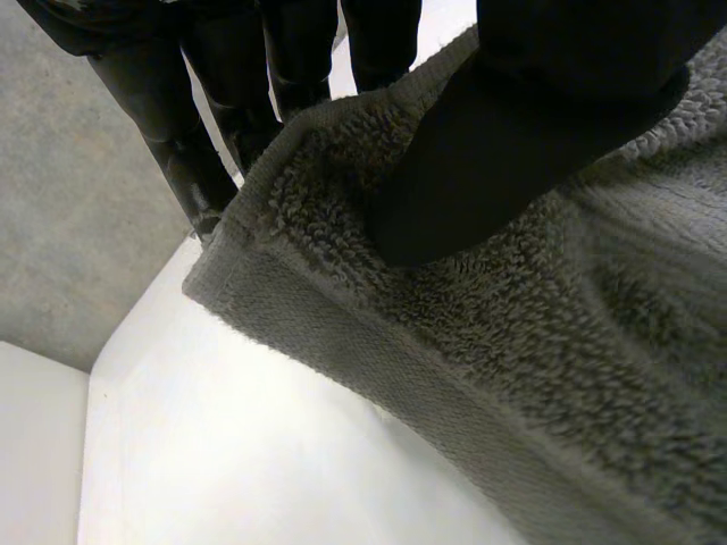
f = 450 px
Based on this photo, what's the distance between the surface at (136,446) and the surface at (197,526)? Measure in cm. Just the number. 14.0
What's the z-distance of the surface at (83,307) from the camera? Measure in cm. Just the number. 57.0
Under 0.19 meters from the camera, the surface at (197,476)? no
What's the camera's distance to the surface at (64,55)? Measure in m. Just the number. 0.474
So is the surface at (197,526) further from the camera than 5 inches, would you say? yes
